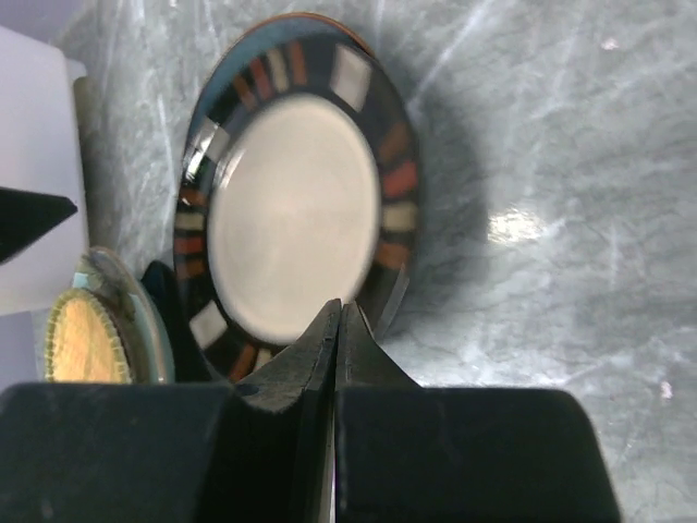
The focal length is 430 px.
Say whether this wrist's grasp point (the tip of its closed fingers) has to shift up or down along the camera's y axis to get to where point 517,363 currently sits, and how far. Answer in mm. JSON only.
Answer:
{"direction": "down", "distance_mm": 36}

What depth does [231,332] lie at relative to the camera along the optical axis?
1.013 ft

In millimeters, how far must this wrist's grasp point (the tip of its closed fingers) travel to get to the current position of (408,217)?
82

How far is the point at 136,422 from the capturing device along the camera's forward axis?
0.032 m

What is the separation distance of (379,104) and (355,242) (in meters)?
0.077

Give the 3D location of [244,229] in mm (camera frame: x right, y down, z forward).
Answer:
(-82, -22, 314)

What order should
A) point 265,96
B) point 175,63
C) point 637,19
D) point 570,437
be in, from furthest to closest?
1. point 175,63
2. point 265,96
3. point 637,19
4. point 570,437

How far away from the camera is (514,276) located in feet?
0.720

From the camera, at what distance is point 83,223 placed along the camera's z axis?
1.627ft

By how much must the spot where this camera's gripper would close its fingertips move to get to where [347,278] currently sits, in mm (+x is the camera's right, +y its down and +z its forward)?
(0, -7, 106)

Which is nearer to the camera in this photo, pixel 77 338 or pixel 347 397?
pixel 347 397

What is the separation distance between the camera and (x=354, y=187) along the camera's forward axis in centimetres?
25.0

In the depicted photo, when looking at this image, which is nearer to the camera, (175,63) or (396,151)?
(396,151)

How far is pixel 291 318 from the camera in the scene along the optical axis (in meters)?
0.284

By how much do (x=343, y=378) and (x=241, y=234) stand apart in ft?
0.824

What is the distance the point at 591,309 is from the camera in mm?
198

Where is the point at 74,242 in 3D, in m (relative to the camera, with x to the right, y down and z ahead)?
(-0.321, -0.019, 0.484)

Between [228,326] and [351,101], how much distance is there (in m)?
0.180

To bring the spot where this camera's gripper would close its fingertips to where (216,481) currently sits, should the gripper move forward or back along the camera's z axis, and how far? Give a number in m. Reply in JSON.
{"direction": "back", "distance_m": 0.116}

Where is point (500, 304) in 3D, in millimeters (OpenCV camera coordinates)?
(76, 24, 225)

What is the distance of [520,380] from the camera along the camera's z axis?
0.722ft

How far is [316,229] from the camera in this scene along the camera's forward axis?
0.271 meters

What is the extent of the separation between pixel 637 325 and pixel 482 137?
4.57 inches

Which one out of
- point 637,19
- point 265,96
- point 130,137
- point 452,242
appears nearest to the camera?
point 637,19

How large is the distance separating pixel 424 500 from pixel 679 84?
213 millimetres

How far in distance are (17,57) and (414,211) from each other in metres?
0.505

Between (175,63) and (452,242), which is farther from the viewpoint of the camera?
(175,63)
